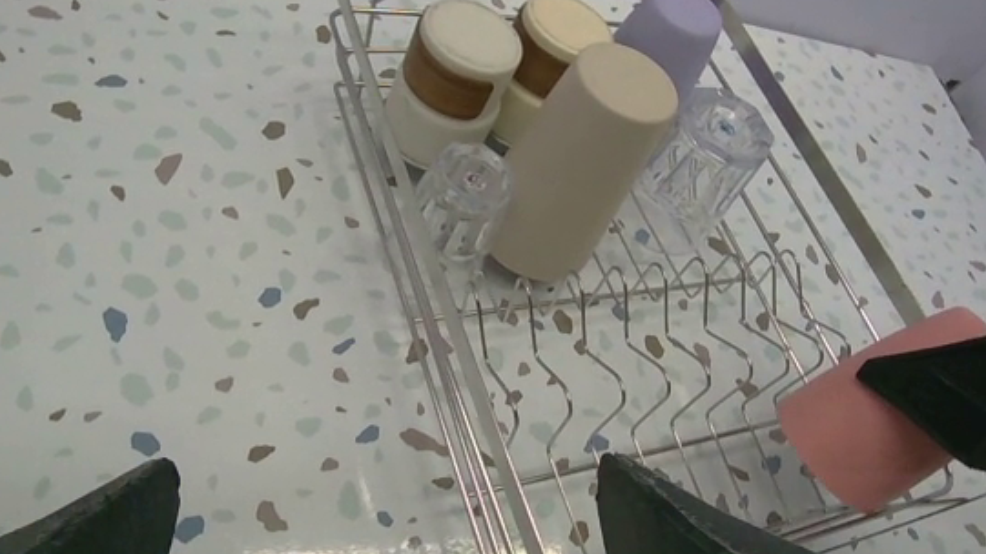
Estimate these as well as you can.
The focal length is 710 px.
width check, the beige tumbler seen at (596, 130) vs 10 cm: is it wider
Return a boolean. False
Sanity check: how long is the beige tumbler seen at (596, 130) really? 14.5 cm
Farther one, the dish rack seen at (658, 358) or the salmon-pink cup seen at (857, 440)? The dish rack
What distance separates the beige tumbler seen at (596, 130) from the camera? 37.1 cm
